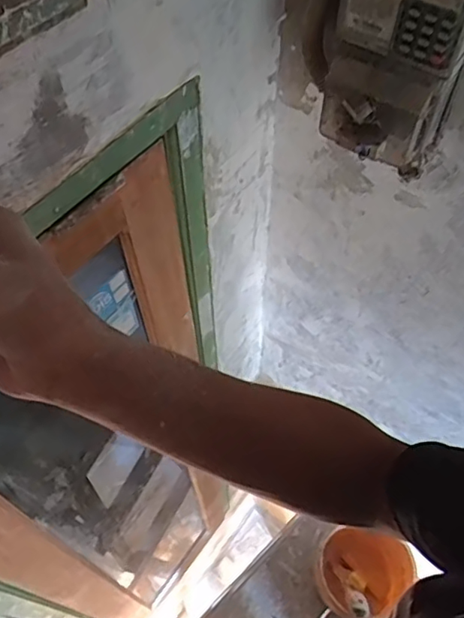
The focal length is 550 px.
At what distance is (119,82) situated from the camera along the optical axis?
0.419m

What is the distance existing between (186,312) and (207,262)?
8.1cm

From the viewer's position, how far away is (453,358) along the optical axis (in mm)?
789

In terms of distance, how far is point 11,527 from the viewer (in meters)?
0.656

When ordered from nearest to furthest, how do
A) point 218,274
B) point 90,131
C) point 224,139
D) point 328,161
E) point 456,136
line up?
point 90,131 < point 456,136 < point 224,139 < point 328,161 < point 218,274

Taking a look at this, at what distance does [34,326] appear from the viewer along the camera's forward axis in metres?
0.250

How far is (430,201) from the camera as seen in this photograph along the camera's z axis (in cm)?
61.7

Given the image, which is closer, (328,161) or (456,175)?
(456,175)

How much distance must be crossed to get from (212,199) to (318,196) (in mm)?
161

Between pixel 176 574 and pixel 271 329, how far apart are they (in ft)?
3.221

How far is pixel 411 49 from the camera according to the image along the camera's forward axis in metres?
0.455

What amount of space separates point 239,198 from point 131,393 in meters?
0.460

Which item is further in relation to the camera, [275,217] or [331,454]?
[275,217]

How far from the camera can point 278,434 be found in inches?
14.25

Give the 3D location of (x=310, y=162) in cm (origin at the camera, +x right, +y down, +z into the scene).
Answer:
(9.8, -18.4, 68.5)

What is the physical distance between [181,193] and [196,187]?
0.023m

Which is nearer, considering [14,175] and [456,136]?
[14,175]

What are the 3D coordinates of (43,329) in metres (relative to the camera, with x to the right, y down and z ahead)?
(-0.087, 0.009, 0.253)

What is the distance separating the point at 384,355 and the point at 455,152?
412 millimetres

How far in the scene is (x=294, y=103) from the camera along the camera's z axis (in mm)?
633

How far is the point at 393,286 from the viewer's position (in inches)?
29.93

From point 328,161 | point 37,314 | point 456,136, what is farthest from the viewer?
point 328,161

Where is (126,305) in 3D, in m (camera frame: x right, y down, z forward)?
(-0.123, -0.004, 0.643)
